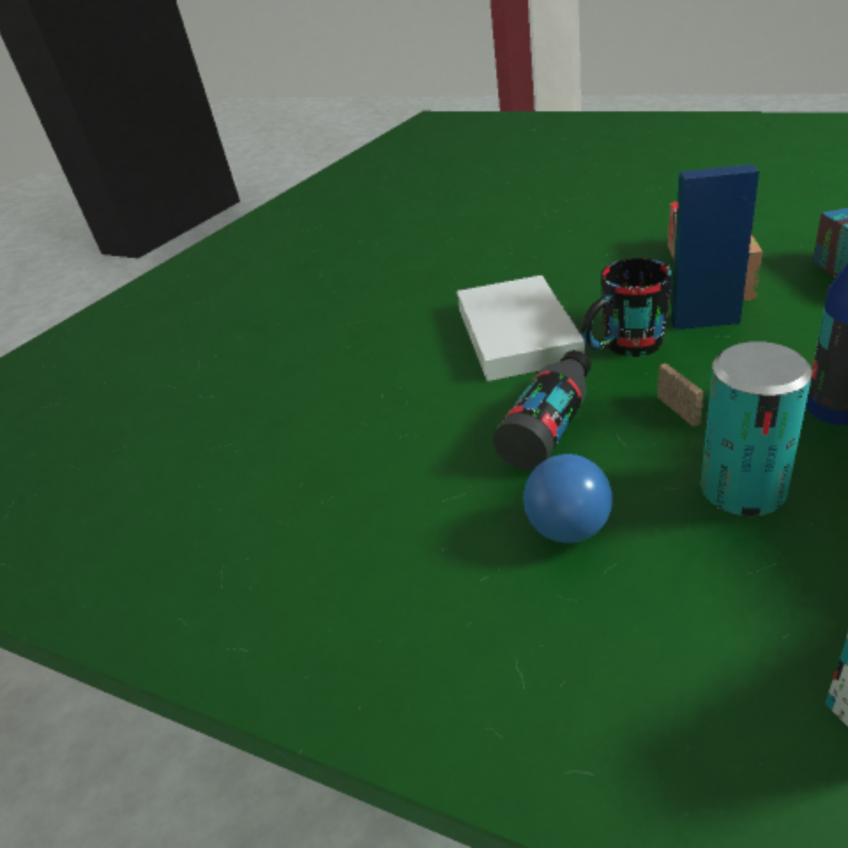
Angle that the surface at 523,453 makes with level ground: 90°
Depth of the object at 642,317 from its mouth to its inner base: 7.8 cm
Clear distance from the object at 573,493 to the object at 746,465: 7.9 cm
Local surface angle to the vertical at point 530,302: 90°
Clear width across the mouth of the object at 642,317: 6.5 cm
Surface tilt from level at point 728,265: 90°
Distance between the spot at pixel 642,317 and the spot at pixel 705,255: 9.7 cm
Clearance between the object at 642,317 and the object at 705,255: 1.5 cm
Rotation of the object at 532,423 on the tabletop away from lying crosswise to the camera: 60°
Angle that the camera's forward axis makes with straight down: 54°
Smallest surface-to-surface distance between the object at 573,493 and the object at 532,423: 3.3 cm
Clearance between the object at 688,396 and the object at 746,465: 5.6 cm
